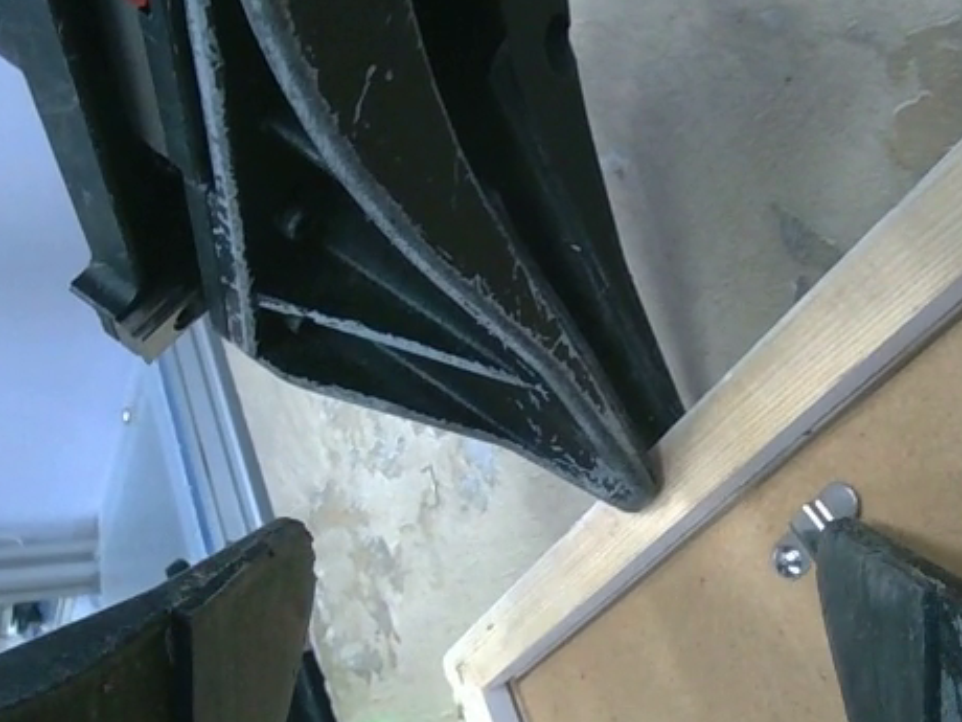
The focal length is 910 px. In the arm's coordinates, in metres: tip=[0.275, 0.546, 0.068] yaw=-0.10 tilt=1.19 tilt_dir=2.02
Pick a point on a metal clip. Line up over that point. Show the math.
Metal clip: pixel (837, 501)
Where the gripper would land: (730, 524)
Gap right in the picture ~ 0.025 m
Gap up in the picture ~ 0.005 m
Picture right, in the arm's axes = (cos(yaw), sin(yaw)) = (cos(-0.10), sin(-0.10)) = (0.995, -0.100)
Picture up, in the arm's axes = (-sin(yaw), cos(yaw)) = (0.100, 0.995)
Move = gap right * picture right + gap up * picture up = 0.025 * (0.995, -0.100) + 0.005 * (0.100, 0.995) = (0.025, 0.002) m
Target = tip + move = (0.275, 0.546) + (0.025, 0.002) = (0.300, 0.548) m
Distance to move = sqrt(0.025**2 + 0.002**2) = 0.025 m
Already lined up (within 0.02 m)? 0.025 >= 0.02, so no
